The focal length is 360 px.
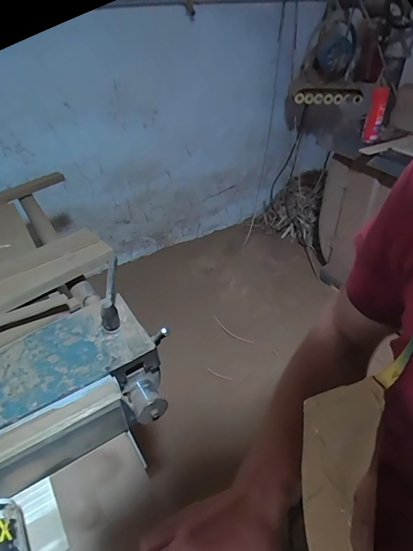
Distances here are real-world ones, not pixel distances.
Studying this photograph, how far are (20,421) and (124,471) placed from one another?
16.7 cm

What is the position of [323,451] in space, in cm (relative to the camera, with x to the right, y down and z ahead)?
(9.5, 14.3, 29.2)

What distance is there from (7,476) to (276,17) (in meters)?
2.642

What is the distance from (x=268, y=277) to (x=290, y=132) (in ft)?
3.908

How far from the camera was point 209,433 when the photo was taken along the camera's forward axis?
1761 mm

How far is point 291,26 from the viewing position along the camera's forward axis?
224.3cm

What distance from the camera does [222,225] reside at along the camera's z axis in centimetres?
270.9

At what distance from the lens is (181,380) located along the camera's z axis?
5.952 ft

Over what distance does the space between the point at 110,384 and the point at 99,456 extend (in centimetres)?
10.5

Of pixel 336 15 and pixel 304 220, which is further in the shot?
pixel 304 220

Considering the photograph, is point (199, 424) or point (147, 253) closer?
point (199, 424)

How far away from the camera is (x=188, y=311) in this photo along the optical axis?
206.5 centimetres

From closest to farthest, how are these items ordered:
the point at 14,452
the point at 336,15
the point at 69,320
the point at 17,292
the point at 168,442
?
1. the point at 14,452
2. the point at 69,320
3. the point at 17,292
4. the point at 168,442
5. the point at 336,15

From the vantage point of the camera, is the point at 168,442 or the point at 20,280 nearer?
the point at 20,280

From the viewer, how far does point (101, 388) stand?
0.519 metres

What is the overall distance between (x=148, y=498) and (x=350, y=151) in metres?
1.724

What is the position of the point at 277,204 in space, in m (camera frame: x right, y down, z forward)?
(0.571, -0.571, 2.875)

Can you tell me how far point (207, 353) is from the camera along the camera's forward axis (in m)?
1.898

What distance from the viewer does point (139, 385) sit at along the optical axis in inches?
25.18

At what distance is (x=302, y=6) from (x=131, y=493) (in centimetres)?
259.3

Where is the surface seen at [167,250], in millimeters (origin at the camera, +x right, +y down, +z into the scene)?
(-271, -177, 2510)

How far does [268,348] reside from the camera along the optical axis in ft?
6.326

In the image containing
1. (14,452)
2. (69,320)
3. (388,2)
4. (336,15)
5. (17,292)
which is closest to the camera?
(14,452)
